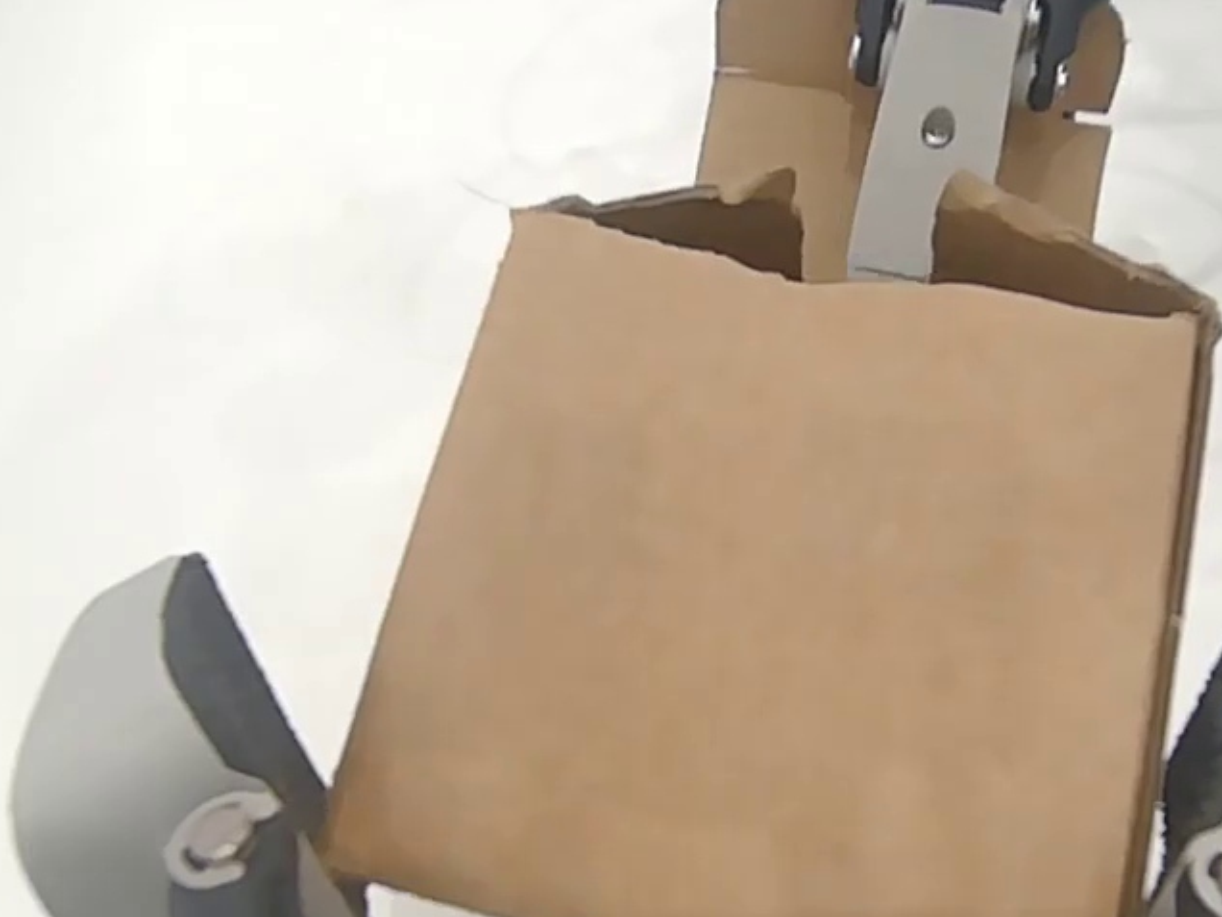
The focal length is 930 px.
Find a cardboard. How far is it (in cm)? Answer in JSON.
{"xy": [779, 639], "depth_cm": 9.8}
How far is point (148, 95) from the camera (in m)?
0.32
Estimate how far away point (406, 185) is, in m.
0.29
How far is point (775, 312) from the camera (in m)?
0.11
